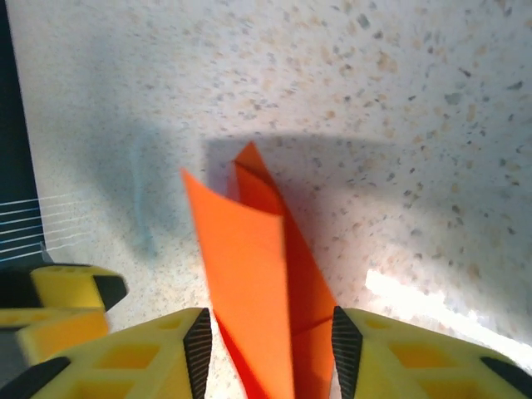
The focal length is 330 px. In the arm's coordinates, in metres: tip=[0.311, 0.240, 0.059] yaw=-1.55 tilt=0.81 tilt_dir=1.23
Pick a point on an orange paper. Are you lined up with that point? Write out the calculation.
Orange paper: at (274, 302)
Spot straight below the gripper: (360, 272)
Error right in the image ≈ -0.032 m
Error up in the image ≈ -0.018 m
Image right, in the arm's axes = (cos(yaw), sin(yaw)) = (cos(-1.55), sin(-1.55)) = (0.021, -1.000)
Image up, in the arm's axes = (-sin(yaw), cos(yaw)) = (1.000, 0.021)
Move = error right × image right + error up × image up = -0.032 × (0.021, -1.000) + (-0.018) × (1.000, 0.021) = (-0.019, 0.032) m
New position = tip + move = (0.311, 0.240) + (-0.019, 0.032) = (0.292, 0.272) m
Distance to move = √((-0.019)² + 0.032²) = 0.037 m
Lined up (within 0.02 m)? 0.037 ≥ 0.02, so no
